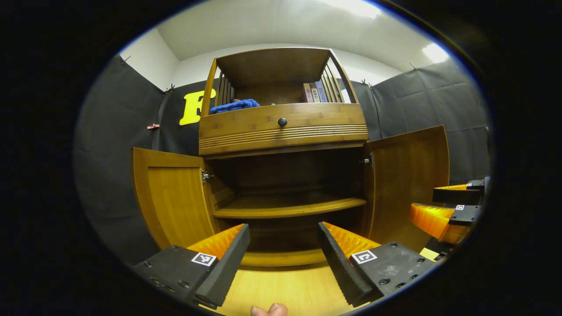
[request] What's the depth to point (340, 235)? In centimeters, please.
[reply] 10.2
[request] What's the depth to point (205, 208)? In centimeters, please.
[reply] 37.2
[request] What's the depth to point (203, 105)? In centimeters, please.
[reply] 44.2
[request] What's the depth to point (298, 68)? In centimeters, please.
[reply] 64.3
[request] What's the depth to point (307, 174)? In centimeters, please.
[reply] 77.3
[request] What's the depth to point (345, 140)? In centimeters, please.
[reply] 39.1
[request] Next, the distance between point (203, 105) and point (307, 174). In centimeters, please.
[reply] 64.1
[request] Let me check the distance from point (205, 208) to point (298, 68). In centimeters, please.
[reply] 88.9
